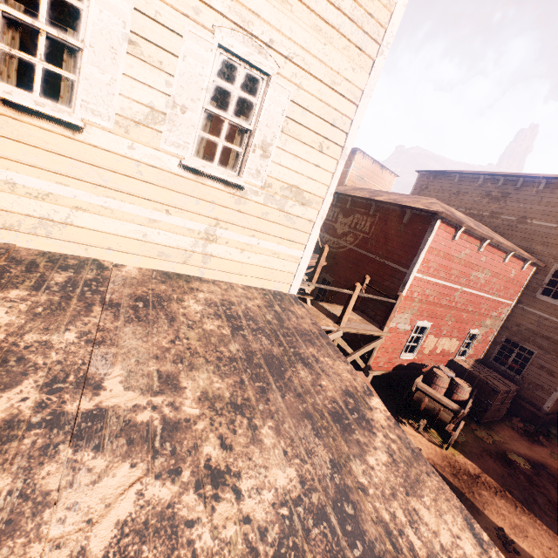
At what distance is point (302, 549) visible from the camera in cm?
170

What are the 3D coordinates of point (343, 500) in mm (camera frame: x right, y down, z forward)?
(484, 1648, 2080)

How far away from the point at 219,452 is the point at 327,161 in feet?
14.0

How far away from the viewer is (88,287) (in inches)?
123

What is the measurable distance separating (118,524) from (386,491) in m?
1.96

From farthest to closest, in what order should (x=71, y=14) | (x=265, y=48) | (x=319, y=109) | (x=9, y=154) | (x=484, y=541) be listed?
1. (x=71, y=14)
2. (x=319, y=109)
3. (x=265, y=48)
4. (x=9, y=154)
5. (x=484, y=541)

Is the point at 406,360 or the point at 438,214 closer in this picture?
the point at 438,214

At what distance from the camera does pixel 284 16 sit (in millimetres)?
3588

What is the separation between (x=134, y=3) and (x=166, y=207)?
215cm

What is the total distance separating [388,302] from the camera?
10.2 m

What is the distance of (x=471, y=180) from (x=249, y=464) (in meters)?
20.3

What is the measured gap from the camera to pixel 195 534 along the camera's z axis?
61.7 inches

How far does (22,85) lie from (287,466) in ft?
39.8

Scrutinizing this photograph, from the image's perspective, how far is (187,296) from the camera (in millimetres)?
3748

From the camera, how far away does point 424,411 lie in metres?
9.18

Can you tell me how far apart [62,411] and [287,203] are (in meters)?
3.79

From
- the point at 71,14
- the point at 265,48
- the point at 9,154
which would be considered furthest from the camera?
the point at 71,14

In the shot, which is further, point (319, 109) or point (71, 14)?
point (71, 14)

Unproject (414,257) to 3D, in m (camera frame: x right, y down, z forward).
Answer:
(4.67, -0.74, 9.61)

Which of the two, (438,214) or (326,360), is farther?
(438,214)

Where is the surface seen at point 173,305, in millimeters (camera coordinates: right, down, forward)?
(-1309, 329, 3447)

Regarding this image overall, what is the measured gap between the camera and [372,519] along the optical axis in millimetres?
2035

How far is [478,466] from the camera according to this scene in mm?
9117
